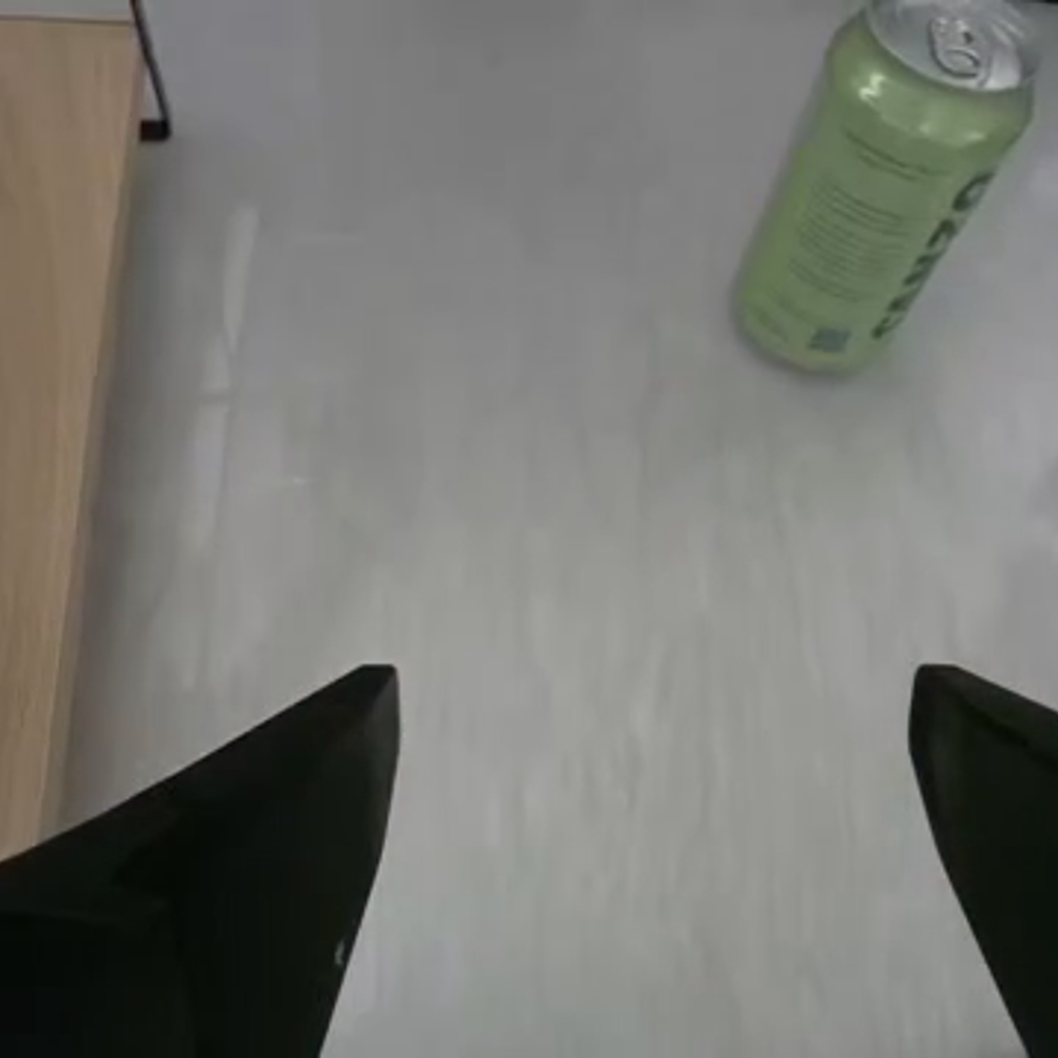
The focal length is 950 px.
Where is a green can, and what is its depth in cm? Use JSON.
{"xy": [921, 104], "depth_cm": 26.9}
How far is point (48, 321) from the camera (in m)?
0.276
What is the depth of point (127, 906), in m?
0.056
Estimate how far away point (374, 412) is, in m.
0.331
